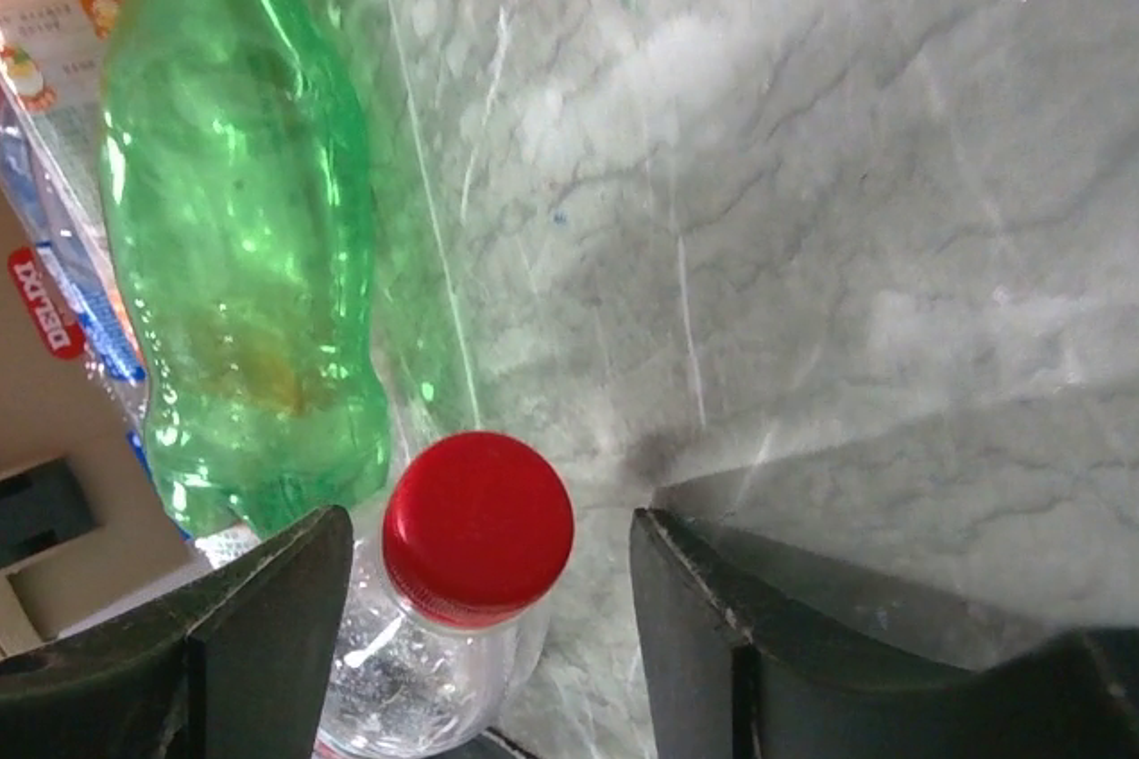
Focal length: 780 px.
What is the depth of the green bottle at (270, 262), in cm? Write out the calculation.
True size ≈ 5.6 cm
Edges: (117, 274), (373, 255)
Apparent size = √((373 - 117)² + (274 - 255)²) = 257 px
Distance from the camera = focal length × true size / apparent size = 780 × 5.6 / 257 = 17.0 cm
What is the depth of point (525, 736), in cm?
26.9
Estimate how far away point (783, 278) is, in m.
0.104
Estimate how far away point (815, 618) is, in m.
0.089
